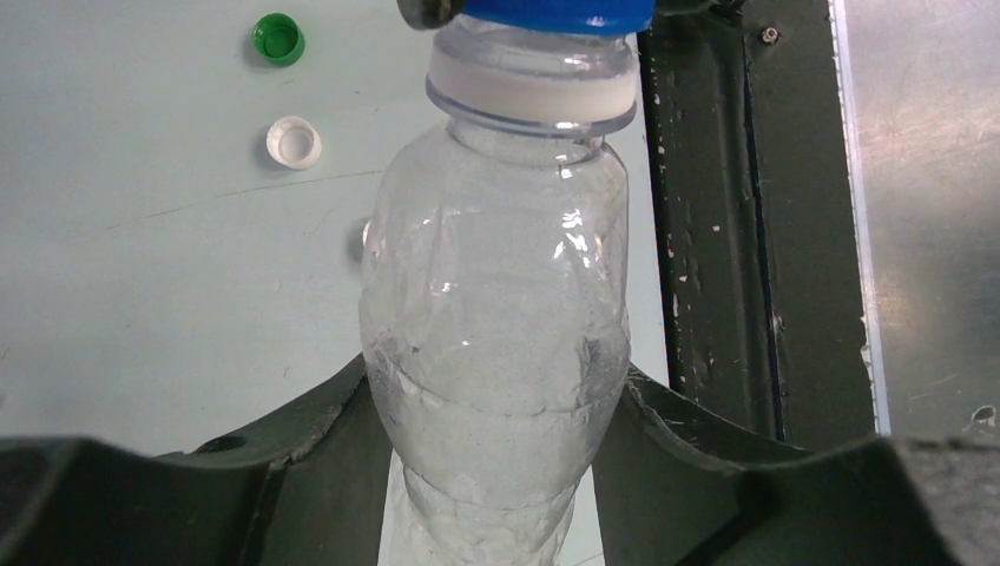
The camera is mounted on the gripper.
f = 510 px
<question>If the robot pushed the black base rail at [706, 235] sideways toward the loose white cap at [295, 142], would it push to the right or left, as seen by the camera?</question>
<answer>Left</answer>
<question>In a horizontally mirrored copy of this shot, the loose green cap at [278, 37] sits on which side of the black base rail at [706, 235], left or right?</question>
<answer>Right</answer>
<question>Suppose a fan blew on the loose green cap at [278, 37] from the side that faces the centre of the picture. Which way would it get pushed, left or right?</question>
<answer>Left</answer>
